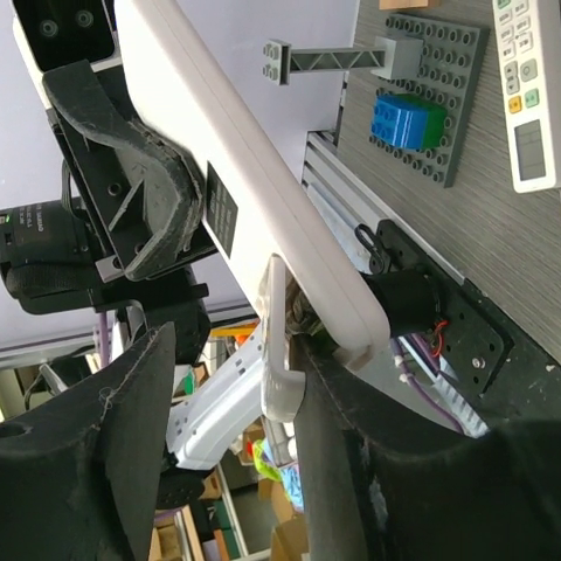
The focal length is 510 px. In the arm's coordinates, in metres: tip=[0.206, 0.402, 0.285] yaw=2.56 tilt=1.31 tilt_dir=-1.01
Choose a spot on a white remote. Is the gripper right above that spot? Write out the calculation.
White remote: at (535, 157)
Going straight down, the gripper lands: right of the image
Gap right in the image: about -0.146 m
Gap up in the image: about 0.006 m
Image right, in the arm's axes = (cos(yaw), sin(yaw)) = (cos(2.56), sin(2.56)) = (-0.836, 0.549)
Image up, in the arm's axes = (-sin(yaw), cos(yaw)) = (-0.549, -0.836)
Move = gap right * image right + gap up * image up = -0.146 * (-0.836, 0.549) + 0.006 * (-0.549, -0.836) = (0.119, -0.085) m
Goal = tip + move = (0.206, 0.402) + (0.119, -0.085) = (0.325, 0.317) m
Distance to move = sqrt(0.119^2 + (-0.085)^2) = 0.146 m
Lined up (within 0.02 m)? 0.146 >= 0.02, so no
